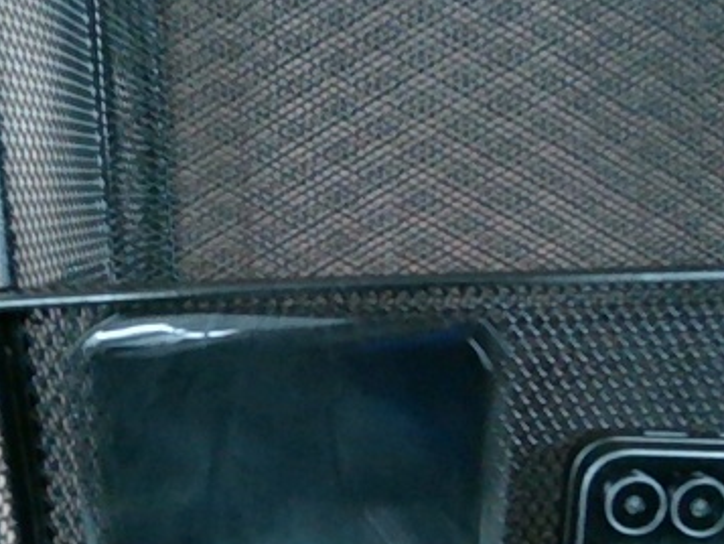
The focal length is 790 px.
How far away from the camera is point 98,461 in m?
0.154

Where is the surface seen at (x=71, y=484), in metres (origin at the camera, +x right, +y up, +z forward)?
(-0.062, -0.045, 0.162)

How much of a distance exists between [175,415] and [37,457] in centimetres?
3.3

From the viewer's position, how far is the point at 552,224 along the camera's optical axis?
0.934 ft

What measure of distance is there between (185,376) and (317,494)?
0.115 feet

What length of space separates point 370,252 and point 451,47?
0.076 m

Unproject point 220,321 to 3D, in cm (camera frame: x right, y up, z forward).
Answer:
(-2.7, -1.0, 15.1)

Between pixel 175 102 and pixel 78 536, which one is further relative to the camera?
pixel 175 102

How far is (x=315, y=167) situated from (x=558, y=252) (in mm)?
93

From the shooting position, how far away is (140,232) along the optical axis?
0.251m

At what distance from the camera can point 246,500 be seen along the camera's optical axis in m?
0.153

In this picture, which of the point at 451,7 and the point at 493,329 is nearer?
the point at 493,329

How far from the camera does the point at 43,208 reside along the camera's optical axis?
180 mm

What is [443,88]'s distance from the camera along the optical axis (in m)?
0.280

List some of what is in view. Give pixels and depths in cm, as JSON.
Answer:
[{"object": "black slab phone", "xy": [291, 540], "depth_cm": 15.4}]

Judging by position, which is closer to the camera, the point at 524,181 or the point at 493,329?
the point at 493,329

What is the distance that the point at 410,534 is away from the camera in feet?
0.514

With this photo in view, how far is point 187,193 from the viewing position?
0.282m
